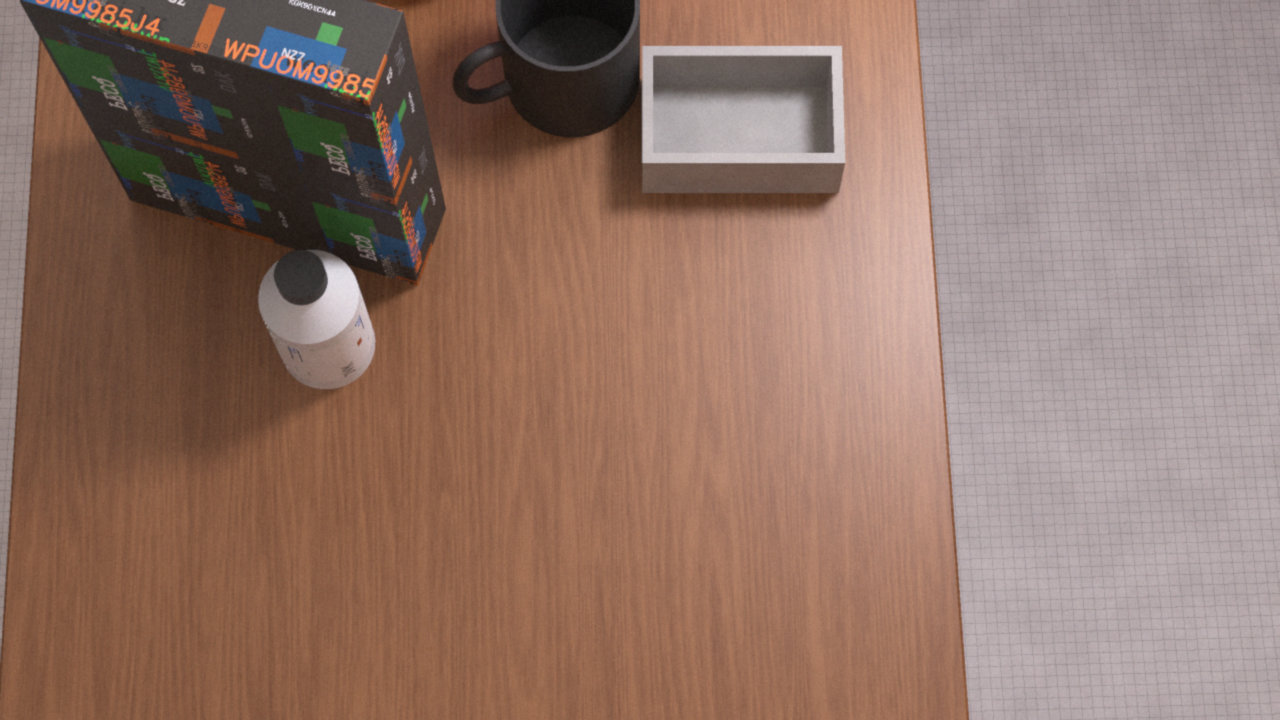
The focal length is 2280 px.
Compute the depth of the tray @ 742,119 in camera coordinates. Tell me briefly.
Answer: Looking through the camera, the tray @ 742,119 is about 1.49m away.
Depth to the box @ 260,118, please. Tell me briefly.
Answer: The image puts the box @ 260,118 at a depth of 1.27m.
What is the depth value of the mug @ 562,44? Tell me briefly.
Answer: The mug @ 562,44 is at a depth of 1.51m.
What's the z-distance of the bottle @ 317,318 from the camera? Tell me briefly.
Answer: The camera sees the bottle @ 317,318 at a depth of 1.34m.
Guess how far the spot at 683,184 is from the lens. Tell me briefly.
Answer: The camera is separated from the spot at 683,184 by 1.47m.
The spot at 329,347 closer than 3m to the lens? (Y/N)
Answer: Y
